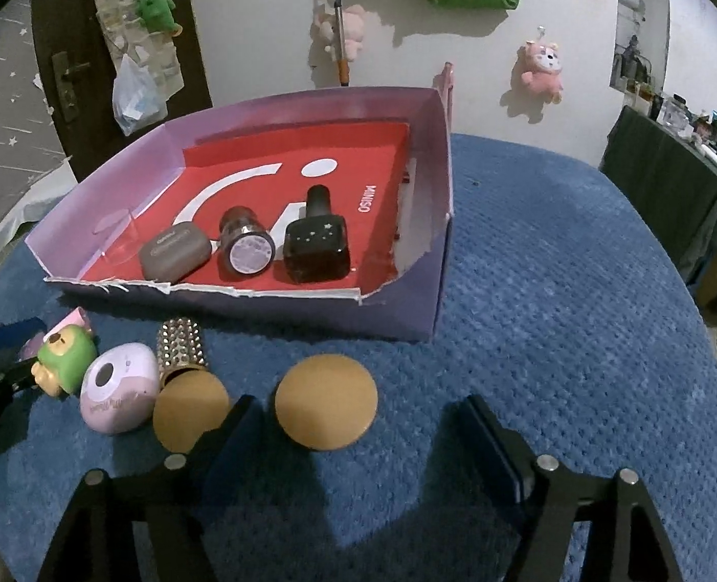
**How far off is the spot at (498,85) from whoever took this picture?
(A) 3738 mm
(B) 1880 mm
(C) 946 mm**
(C) 946 mm

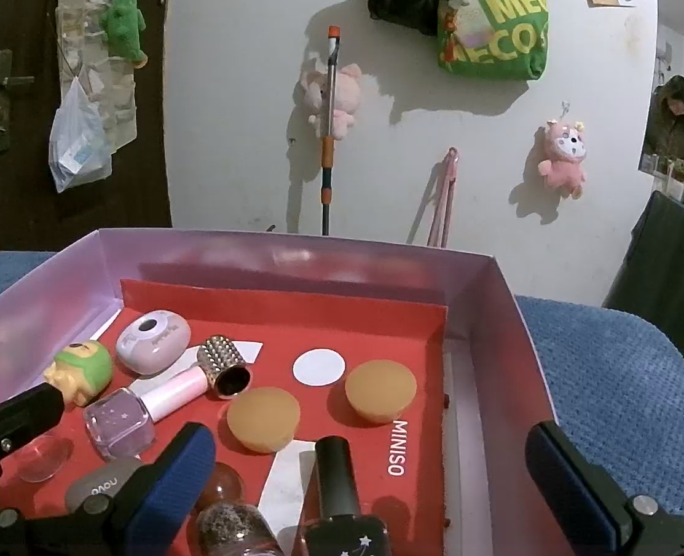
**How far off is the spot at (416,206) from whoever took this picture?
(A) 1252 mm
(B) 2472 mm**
(A) 1252 mm

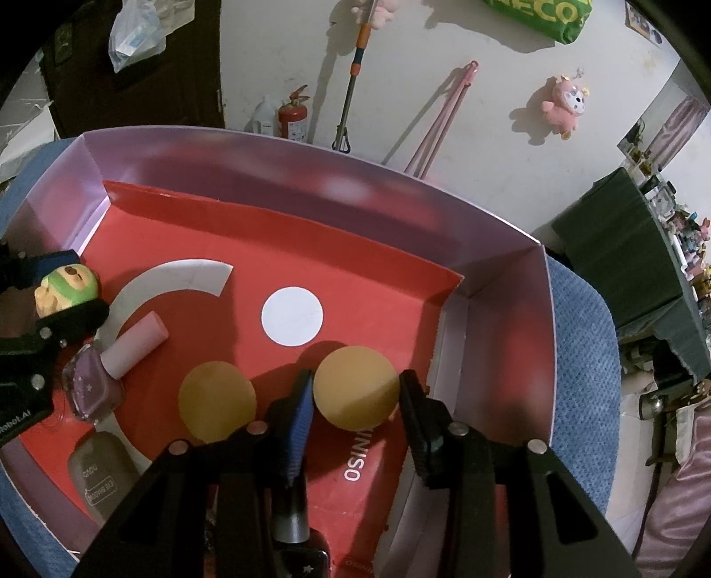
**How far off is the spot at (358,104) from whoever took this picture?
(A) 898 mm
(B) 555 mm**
(A) 898 mm

